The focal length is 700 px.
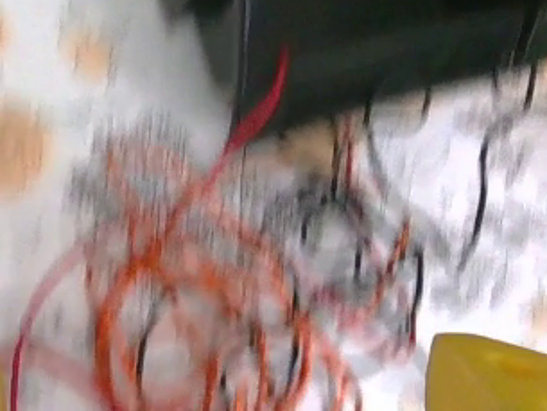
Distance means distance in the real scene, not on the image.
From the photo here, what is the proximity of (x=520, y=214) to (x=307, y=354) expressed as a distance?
0.100 meters

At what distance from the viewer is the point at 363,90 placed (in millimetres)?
217

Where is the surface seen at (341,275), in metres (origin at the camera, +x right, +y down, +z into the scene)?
(0.022, 0.023, 0.243)

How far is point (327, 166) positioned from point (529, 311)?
0.091 metres

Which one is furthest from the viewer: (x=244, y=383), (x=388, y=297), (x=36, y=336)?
(x=388, y=297)

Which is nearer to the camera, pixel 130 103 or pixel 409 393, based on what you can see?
pixel 130 103

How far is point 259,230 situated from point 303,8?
82 millimetres

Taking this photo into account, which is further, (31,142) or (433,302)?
(433,302)

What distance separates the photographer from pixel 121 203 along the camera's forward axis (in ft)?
0.721

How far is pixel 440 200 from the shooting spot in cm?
26.1

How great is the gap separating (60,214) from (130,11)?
0.072m

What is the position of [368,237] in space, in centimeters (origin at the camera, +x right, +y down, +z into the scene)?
(3.2, 1.0, 24.9)

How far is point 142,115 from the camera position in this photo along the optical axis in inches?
8.89

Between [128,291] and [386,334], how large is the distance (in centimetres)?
8.9

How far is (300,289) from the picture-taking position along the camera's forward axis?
23.7 cm

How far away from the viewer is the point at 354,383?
0.787ft

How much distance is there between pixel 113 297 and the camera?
0.214m

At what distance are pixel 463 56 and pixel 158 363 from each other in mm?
137

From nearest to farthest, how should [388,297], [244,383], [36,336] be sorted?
[36,336]
[244,383]
[388,297]

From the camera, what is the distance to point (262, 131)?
0.672ft

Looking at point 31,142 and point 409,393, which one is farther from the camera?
point 409,393

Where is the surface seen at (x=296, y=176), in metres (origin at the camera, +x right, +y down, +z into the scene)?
(0.008, -0.010, 0.242)

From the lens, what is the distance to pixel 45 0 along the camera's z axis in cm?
21.9
